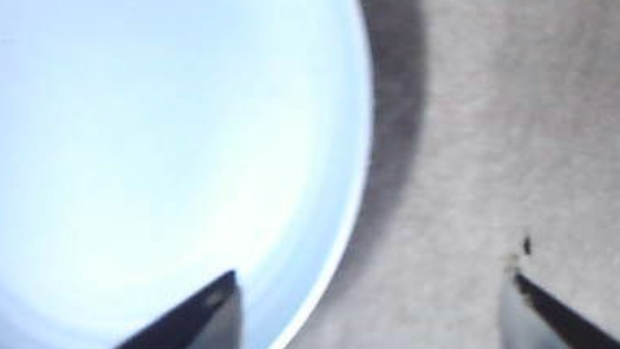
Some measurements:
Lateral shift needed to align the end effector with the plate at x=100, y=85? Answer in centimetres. 9.6 cm to the left
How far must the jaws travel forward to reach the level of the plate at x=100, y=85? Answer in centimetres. 14.5 cm
